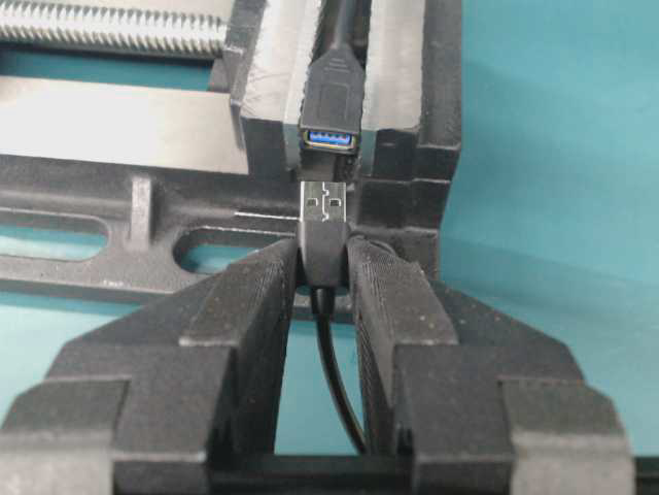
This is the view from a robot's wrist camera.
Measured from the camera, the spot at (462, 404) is 7.7 cm away.
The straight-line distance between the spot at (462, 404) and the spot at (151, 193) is 17.8 cm.
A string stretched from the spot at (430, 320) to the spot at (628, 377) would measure 15.6 cm.
